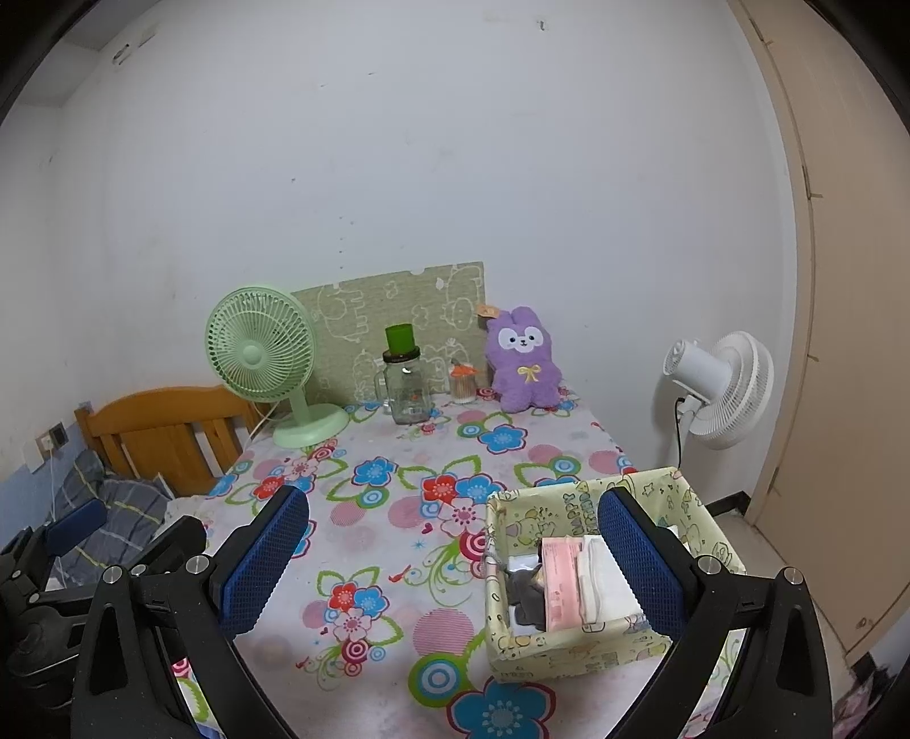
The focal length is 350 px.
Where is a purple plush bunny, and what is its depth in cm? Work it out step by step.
Pixel: (525, 361)
Edges: (490, 367), (552, 354)
Size in the image = sqrt((552 - 490)**2 + (367 - 354)**2) = 63 px
Actual size ~ 12.6 cm
Distance from the camera = focal length * actual size / size in the image = 350 * 12.6 / 63 = 70.0 cm
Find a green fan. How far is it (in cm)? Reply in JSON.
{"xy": [267, 357], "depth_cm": 52.8}
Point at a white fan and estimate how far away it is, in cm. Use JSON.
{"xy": [719, 390], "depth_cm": 61.6}
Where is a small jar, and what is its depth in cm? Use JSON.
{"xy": [464, 383], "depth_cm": 71.3}
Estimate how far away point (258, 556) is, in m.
0.073
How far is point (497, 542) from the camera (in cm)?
26.9
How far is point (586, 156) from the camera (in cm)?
61.2
